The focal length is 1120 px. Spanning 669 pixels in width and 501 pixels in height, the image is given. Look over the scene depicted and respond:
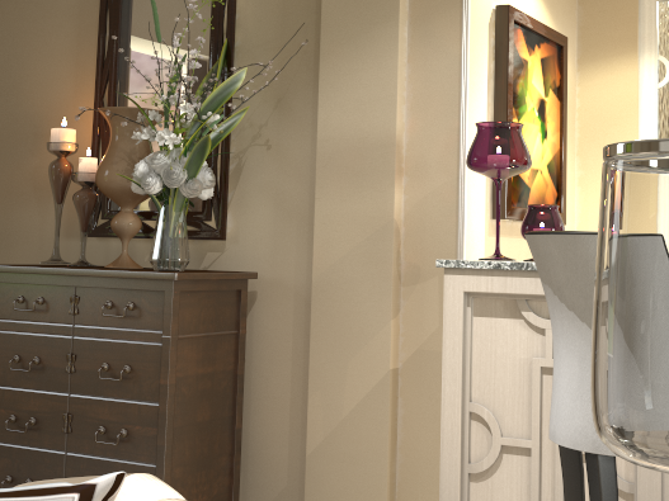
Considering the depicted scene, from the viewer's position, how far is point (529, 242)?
223 cm

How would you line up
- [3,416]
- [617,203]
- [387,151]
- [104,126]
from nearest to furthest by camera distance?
[617,203] < [387,151] < [3,416] < [104,126]

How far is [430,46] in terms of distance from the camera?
11.3ft

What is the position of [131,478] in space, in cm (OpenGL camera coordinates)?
(-29, -33, -170)

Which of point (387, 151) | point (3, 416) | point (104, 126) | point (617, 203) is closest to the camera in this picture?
point (617, 203)

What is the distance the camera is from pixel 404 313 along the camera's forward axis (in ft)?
11.4

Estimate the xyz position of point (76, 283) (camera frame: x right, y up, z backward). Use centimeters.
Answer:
(-79, -10, -354)

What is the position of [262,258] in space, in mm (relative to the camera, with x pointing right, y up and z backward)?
(-237, -22, -3740)

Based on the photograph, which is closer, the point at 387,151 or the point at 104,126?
the point at 387,151

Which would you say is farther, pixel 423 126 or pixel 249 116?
pixel 249 116

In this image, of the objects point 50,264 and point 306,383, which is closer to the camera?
point 306,383

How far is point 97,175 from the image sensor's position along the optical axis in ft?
12.2

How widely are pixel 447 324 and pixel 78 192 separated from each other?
1.53 metres

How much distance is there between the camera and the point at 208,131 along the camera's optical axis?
3.45 metres

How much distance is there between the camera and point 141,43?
13.2ft

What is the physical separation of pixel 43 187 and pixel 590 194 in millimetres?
2065

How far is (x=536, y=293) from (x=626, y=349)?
1839mm

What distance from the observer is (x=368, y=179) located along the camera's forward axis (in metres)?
3.48

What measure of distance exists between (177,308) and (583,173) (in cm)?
176

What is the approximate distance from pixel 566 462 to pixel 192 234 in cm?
187

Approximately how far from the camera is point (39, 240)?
4233 millimetres

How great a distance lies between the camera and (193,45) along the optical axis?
3900mm

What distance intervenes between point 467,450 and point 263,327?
3.39 ft
